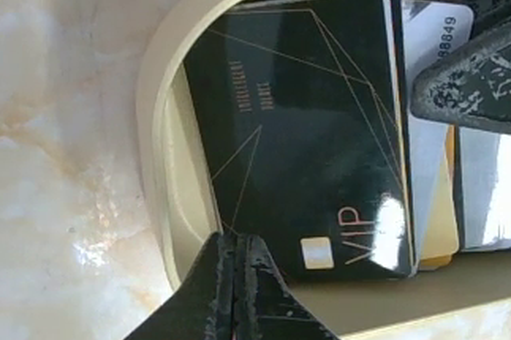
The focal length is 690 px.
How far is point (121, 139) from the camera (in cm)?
19.9
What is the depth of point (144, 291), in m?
0.22
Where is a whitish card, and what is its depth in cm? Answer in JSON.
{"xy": [432, 37], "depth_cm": 17.3}
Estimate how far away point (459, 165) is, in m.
0.20
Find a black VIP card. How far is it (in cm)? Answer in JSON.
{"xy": [304, 125], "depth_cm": 18.4}
